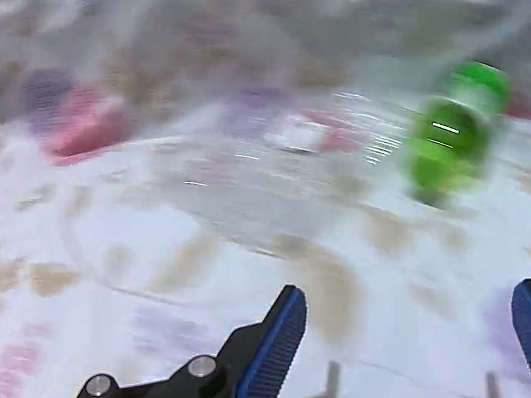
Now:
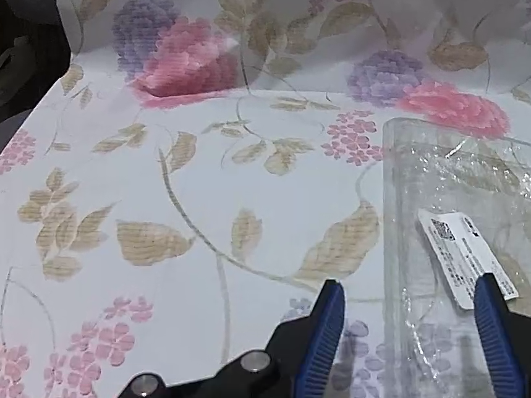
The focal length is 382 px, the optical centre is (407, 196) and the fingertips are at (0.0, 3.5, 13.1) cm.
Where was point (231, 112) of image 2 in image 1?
[118, 163]
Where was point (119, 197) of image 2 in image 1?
[35, 246]
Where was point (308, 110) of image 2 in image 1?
[181, 152]
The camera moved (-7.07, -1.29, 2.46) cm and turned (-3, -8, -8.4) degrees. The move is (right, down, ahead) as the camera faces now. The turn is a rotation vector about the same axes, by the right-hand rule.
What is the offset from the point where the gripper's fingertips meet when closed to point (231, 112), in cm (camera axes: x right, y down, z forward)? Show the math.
In image 1: (118, 163)
Lens distortion: too large to triangulate
Depth by eye: about 27.5 cm
Right of the camera: about -14.0 cm
Down from the camera: about -6.7 cm
Offset = (right, down, depth) - fingertips = (-14.0, -6.7, 27.5) - (0.0, 3.5, 13.1) = (-14.0, -10.2, 14.4) cm
Would the fingertips close on that exact spot? no
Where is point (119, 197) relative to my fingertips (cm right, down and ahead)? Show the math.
In image 1: (35, 246)
Lens distortion: too large to triangulate
Depth by eye: about 19.1 cm
Right of the camera: about -18.2 cm
Down from the camera: about 0.0 cm
Offset = (right, down, depth) - fingertips = (-18.2, 0.0, 19.1) - (0.0, 3.5, 13.1) = (-18.2, -3.5, 6.0) cm
Would the fingertips close on that exact spot? no
